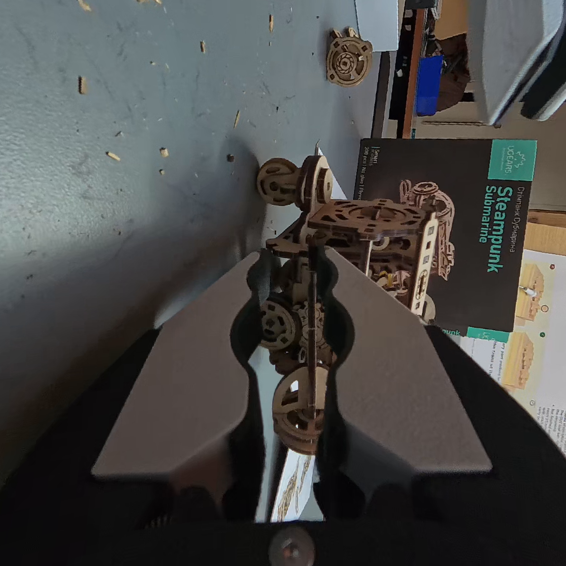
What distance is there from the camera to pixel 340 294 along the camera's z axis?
106mm

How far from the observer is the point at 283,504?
279 millimetres

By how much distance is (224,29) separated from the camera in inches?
5.28

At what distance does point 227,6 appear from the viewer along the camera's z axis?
13.4cm

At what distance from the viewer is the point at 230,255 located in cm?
16.0

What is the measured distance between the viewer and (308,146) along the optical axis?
24.0cm

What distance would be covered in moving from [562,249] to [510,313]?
188mm

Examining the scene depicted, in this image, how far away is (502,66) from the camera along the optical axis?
0.314 feet

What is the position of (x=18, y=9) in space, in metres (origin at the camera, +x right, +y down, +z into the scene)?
(-0.047, -0.049, 0.071)

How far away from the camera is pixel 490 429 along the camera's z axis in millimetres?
68

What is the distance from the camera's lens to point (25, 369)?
0.080m

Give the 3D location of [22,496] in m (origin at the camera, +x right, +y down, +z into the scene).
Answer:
(-0.041, 0.034, 0.062)

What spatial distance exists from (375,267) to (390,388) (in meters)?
0.085

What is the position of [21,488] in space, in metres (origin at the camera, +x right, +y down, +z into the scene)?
(-0.042, 0.033, 0.063)
